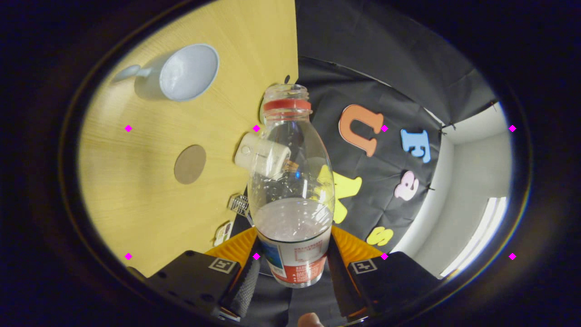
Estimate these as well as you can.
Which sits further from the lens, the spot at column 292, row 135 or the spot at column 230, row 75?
The spot at column 230, row 75 is farther.

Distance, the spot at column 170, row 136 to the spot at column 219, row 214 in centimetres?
I get 46.0 cm.

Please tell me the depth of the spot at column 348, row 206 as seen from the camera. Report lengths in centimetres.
The depth is 88.6 cm.

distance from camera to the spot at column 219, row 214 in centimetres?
It's about 53.7 cm away.

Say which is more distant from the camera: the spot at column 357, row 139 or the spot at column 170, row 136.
I think the spot at column 357, row 139.

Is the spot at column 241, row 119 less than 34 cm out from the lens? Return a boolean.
False

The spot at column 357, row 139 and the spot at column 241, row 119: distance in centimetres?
roughly 69.6 cm

